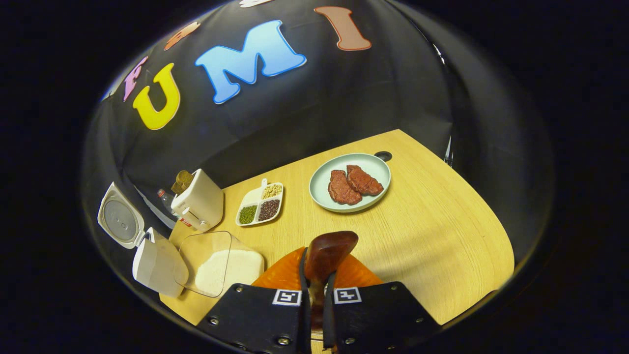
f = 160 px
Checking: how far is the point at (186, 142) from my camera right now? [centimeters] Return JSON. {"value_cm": 45.6}
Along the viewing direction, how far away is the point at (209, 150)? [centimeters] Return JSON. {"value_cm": 49.9}
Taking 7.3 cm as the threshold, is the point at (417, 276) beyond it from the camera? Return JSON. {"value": true}
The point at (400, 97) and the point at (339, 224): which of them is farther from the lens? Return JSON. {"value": "point at (400, 97)"}
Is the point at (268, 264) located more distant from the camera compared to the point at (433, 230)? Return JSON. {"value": true}
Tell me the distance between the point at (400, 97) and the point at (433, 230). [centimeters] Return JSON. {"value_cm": 51.9}
